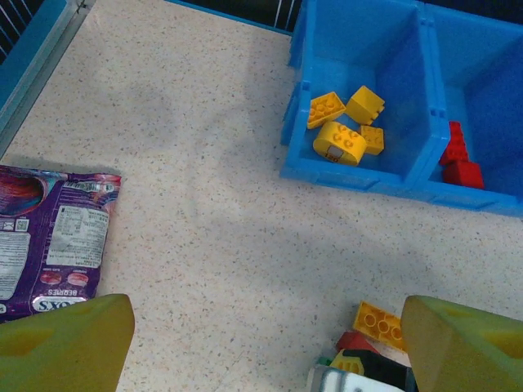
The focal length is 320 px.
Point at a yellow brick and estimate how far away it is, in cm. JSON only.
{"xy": [373, 135], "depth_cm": 42.8}
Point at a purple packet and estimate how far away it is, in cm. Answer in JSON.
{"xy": [55, 212], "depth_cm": 31.5}
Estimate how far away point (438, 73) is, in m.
0.363
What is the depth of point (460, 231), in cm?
42.2
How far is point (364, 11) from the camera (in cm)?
40.9
